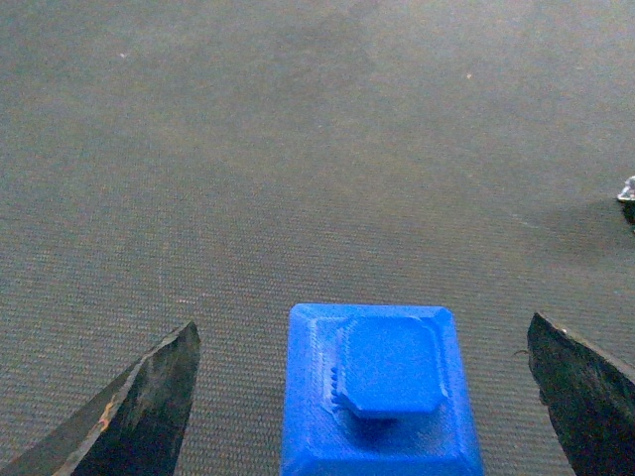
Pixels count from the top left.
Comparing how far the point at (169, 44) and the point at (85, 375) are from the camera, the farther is the point at (169, 44).
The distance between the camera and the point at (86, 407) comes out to seven centimetres.
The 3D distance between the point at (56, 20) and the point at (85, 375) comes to thirty-seven centimetres.
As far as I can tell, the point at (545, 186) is twenty-five centimetres from the camera.
